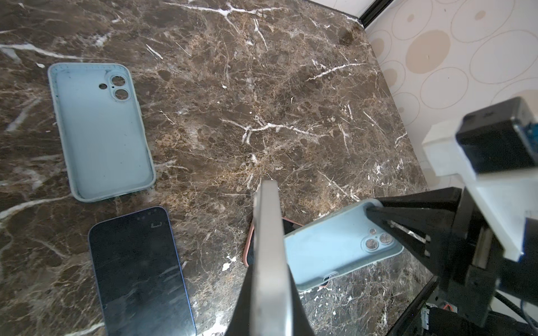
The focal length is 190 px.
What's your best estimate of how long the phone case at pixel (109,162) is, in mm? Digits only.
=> 154
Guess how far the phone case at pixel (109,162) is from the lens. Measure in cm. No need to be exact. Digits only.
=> 21
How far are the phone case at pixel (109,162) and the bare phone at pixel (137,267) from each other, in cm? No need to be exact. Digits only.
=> 11
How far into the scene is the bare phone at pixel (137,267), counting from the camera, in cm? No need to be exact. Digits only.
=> 20
